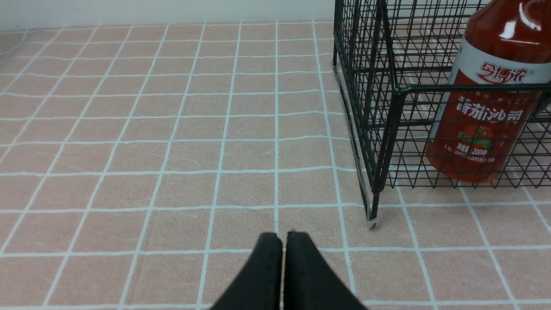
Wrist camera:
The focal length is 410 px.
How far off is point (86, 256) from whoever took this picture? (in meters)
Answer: 0.284
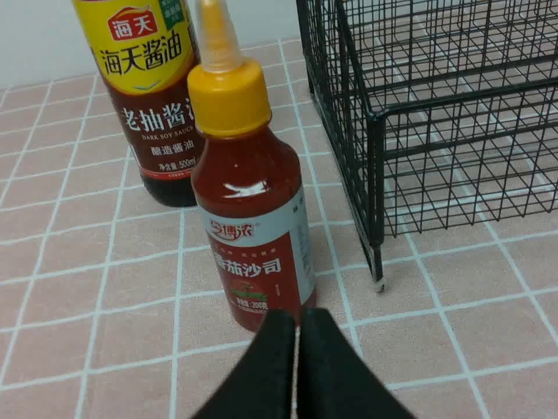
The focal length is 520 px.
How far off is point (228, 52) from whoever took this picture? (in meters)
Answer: 0.199
